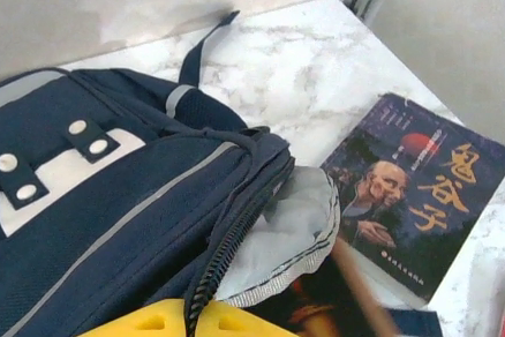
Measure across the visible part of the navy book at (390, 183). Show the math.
Physical span ≈ 14.6 cm
Opposite edges: (334, 150), (470, 231)
Apparent span = √((470 − 334)² + (231 − 150)²) = 158 px
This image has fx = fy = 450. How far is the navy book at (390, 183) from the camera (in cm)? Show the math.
Depth = focal length × physical span ÷ apparent span = 450 × 14.6 ÷ 158 = 41.6 cm
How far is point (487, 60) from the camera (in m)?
0.530
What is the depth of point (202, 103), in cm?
38.5
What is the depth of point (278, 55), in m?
0.550
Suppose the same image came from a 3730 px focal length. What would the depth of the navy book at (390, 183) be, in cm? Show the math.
Depth = focal length × physical span ÷ apparent span = 3730 × 14.6 ÷ 158 = 344.7 cm
